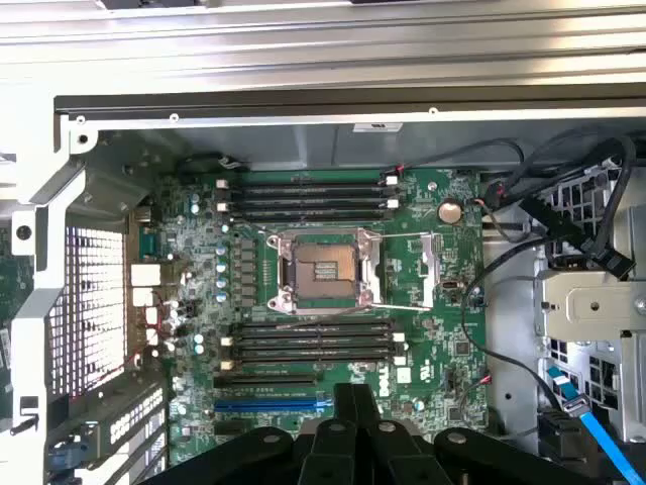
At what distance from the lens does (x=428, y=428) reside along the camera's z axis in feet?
1.153

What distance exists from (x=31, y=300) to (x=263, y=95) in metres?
0.168

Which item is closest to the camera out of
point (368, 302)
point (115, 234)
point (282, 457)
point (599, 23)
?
point (282, 457)

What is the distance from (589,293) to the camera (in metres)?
0.271

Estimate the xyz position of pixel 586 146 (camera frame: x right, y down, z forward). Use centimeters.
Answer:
(19.0, -7.2, 28.2)

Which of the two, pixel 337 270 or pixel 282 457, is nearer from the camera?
pixel 282 457

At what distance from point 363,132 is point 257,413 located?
256 millimetres

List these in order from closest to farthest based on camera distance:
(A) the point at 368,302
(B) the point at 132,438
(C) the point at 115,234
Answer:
1. (B) the point at 132,438
2. (C) the point at 115,234
3. (A) the point at 368,302

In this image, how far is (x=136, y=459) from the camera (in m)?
0.294

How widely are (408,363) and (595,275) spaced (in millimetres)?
162

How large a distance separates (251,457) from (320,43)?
0.378 metres

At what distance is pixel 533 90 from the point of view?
210mm

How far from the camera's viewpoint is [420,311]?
1.168 feet

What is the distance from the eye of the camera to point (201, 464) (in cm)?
9.1

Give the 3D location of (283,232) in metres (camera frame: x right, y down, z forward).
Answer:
(-0.035, -0.013, 0.358)

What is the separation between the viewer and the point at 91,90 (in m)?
0.384

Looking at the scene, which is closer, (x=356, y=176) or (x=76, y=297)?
(x=76, y=297)

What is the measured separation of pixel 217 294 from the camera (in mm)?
351

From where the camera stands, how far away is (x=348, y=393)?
14.0cm

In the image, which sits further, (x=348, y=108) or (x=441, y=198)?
(x=441, y=198)

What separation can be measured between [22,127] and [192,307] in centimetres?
18.8

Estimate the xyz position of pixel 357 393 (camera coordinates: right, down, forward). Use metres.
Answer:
(0.013, 0.052, 0.141)

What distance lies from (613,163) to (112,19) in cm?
45.7
